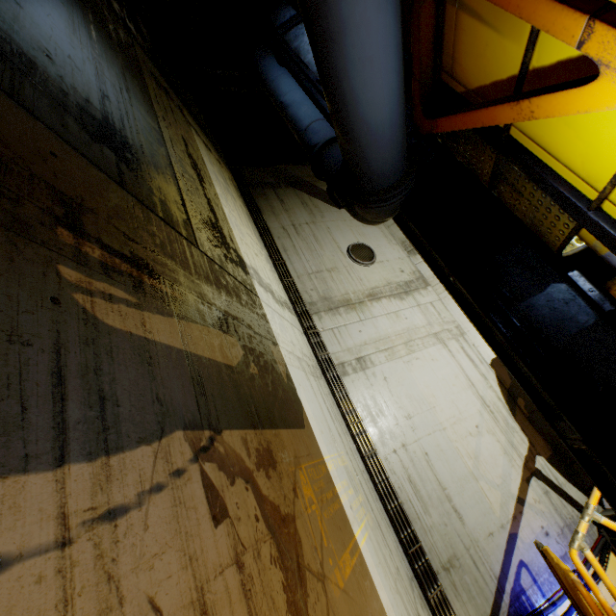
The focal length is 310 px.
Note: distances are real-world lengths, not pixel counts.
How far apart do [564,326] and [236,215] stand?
19.0ft

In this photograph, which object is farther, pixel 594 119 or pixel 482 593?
pixel 482 593

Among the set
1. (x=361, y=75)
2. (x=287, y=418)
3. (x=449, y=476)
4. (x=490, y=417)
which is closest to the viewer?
(x=361, y=75)

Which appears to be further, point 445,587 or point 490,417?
point 490,417

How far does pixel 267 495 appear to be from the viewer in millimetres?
2152

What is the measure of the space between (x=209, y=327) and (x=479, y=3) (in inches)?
105

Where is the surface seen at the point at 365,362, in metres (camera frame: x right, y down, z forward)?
(1.22, 1.15, 6.54)

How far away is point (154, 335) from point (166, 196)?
81.2 inches

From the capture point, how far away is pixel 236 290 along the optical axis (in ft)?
12.7

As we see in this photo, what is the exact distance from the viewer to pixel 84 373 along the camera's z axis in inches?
52.9

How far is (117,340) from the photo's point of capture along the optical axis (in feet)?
5.33

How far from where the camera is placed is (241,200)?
8094 millimetres

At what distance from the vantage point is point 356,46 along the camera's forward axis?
1.56 metres

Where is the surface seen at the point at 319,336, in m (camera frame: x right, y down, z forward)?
(0.24, 0.61, 6.57)

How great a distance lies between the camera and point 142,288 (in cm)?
207

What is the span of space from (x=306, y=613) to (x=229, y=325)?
2219 millimetres

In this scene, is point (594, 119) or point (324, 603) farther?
point (324, 603)

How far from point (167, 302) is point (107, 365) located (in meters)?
0.85

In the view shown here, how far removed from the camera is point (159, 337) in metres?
1.96

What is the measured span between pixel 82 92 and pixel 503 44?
3.30 m

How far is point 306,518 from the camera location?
2498 millimetres

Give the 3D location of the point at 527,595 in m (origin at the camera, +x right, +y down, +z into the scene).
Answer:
(3.45, 4.51, 4.84)

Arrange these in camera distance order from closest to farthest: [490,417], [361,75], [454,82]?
1. [361,75]
2. [454,82]
3. [490,417]
